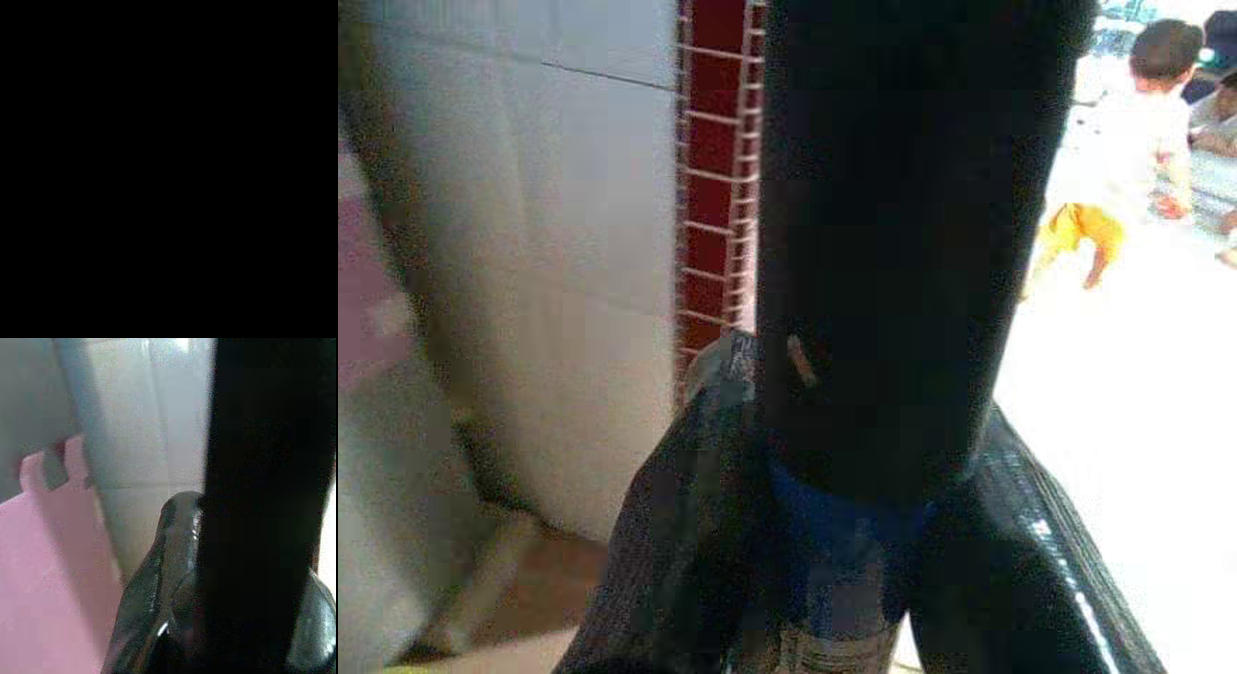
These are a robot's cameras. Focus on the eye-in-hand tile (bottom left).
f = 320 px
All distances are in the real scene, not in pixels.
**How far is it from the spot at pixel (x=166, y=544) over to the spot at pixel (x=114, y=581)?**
About 14.8 in

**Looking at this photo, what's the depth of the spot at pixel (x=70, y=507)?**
About 13.9 in

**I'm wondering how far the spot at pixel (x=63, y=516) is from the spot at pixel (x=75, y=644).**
About 5.2 in

